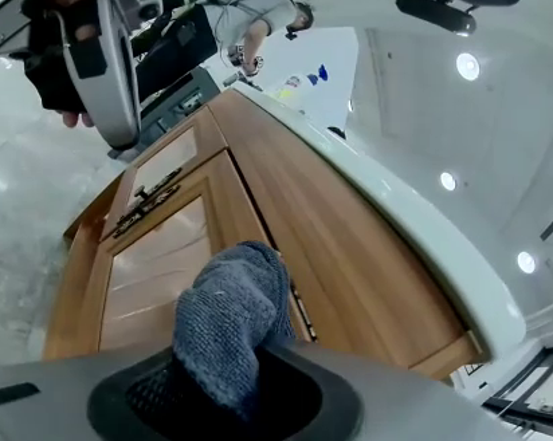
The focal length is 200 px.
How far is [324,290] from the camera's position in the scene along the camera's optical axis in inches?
4.45

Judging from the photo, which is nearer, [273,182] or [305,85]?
[273,182]

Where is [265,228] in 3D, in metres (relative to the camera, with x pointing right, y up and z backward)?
(-0.009, -0.006, -0.156)

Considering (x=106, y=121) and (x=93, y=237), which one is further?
(x=93, y=237)

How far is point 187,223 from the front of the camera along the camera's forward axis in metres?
0.21

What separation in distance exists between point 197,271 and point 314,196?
0.378ft

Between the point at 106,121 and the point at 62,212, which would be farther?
the point at 62,212

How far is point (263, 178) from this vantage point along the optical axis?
0.623 ft

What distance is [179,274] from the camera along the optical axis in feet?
0.56

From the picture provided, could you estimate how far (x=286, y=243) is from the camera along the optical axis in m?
0.14

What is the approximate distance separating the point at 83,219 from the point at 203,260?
0.64 m

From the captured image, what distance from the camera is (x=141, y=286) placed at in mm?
181

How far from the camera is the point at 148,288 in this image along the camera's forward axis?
0.17m

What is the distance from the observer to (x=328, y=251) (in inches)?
4.98

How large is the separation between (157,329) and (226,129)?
0.29 meters

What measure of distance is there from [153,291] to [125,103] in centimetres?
16.8

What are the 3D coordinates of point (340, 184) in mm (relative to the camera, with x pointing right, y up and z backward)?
(48, 27, -152)

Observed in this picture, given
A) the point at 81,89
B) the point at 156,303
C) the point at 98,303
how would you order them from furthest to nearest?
1. the point at 98,303
2. the point at 156,303
3. the point at 81,89

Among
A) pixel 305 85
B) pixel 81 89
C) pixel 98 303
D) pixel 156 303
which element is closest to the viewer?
pixel 81 89

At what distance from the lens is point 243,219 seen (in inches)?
6.65

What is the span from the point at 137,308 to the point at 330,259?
0.19m

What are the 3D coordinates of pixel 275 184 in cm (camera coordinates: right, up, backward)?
(0.0, 3.2, -18.0)

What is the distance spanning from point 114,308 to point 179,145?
333 mm
